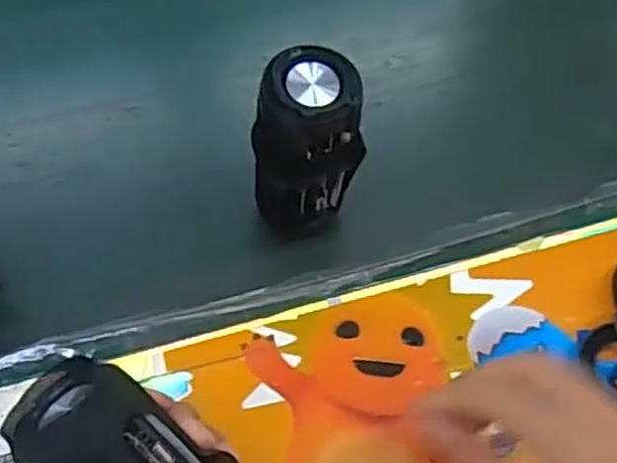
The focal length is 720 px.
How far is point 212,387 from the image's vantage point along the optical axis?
0.472 meters

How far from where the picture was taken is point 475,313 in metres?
0.513

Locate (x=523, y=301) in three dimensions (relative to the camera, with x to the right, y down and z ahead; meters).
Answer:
(0.151, 0.049, 0.522)

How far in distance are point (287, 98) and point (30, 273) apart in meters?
0.257

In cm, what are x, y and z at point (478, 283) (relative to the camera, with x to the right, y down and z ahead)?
(12.1, 3.7, 52.8)

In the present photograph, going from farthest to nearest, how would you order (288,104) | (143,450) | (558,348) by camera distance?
(558,348) > (288,104) > (143,450)

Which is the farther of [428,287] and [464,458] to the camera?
[428,287]

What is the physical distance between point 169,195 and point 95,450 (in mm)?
300

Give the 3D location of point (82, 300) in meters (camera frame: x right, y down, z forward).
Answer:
(-0.177, 0.054, 0.560)

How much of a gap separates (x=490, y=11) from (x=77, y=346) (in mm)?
883

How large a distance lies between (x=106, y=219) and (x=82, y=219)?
0.019 meters

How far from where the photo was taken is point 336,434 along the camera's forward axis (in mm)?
462

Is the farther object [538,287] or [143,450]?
[538,287]

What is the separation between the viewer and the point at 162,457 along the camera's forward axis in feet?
1.136

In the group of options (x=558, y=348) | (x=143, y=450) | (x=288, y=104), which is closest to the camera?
(x=143, y=450)

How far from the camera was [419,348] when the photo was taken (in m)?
0.498

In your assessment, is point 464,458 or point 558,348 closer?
point 464,458

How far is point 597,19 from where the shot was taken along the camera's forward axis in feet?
3.669

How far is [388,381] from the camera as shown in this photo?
48.1 cm

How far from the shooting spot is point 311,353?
0.490 meters

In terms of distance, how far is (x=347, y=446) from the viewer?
45.8 cm

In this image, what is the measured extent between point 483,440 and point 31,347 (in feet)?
0.985

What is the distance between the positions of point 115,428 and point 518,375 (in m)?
0.196
